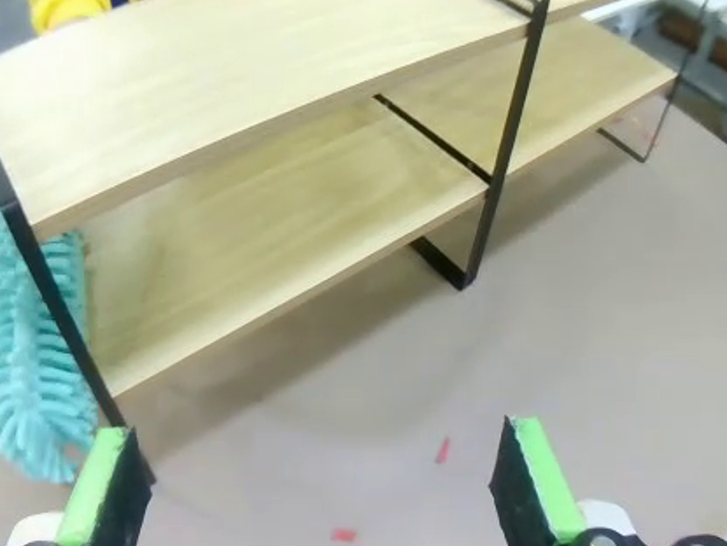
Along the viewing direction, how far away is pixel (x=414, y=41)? The camera is 43.0 centimetres from pixel (x=414, y=41).
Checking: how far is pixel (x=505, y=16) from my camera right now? Around 46.5 centimetres.
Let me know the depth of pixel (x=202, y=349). I'd estimate 47.2 centimetres.
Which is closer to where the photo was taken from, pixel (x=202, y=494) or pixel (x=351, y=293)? Looks like pixel (x=202, y=494).
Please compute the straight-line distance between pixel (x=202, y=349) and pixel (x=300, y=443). Approximately 17.4 centimetres.
